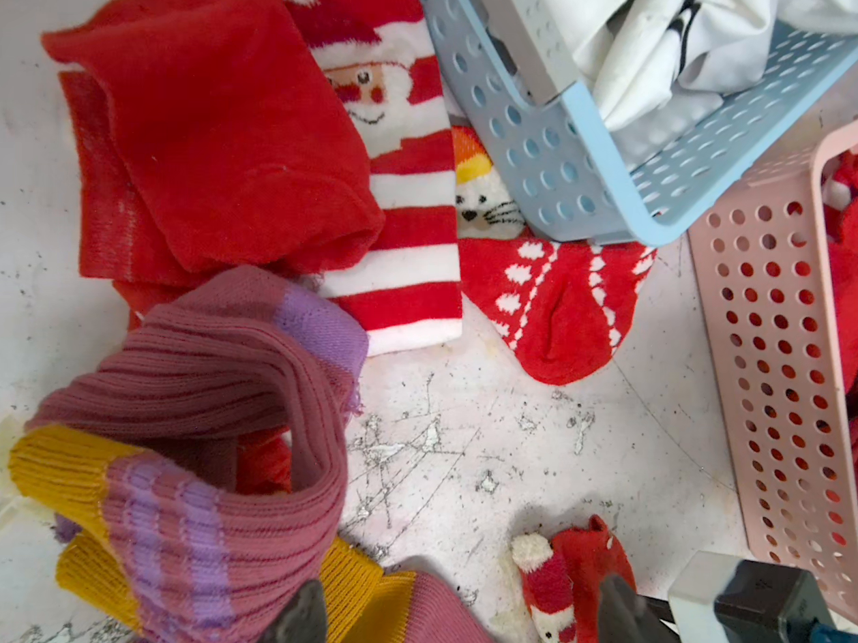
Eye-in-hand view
<question>If a cursor that belongs on the red-and-white sock at pixel (356, 13) sat on the red sock at pixel (556, 292) instead, which way would it be off, right or left?</question>
<answer>Right</answer>
<question>Suppose the red sock at pixel (556, 292) stays put and the red-and-white sock at pixel (356, 13) is blown away from it. Would the red-and-white sock at pixel (356, 13) drift to the right in the photo?</question>
<answer>No</answer>
